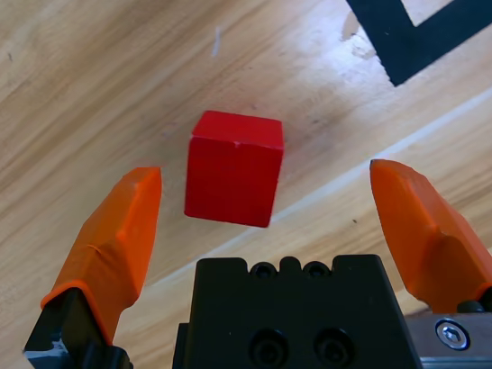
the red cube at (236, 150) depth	147 millimeters
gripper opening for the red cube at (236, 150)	38 millimeters
